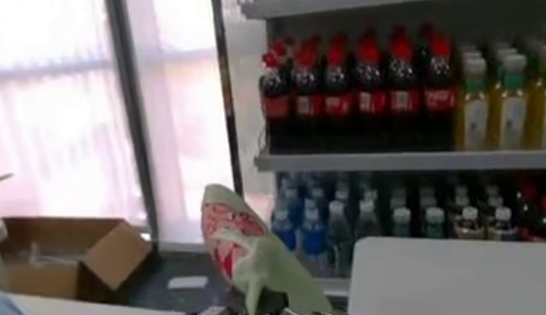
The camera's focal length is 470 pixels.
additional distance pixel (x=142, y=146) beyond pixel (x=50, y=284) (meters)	0.3
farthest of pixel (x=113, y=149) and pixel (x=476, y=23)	pixel (x=113, y=149)
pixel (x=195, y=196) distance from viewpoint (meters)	2.0
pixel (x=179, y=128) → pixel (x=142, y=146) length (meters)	0.2
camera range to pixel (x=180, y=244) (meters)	2.1
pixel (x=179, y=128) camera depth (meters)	1.9
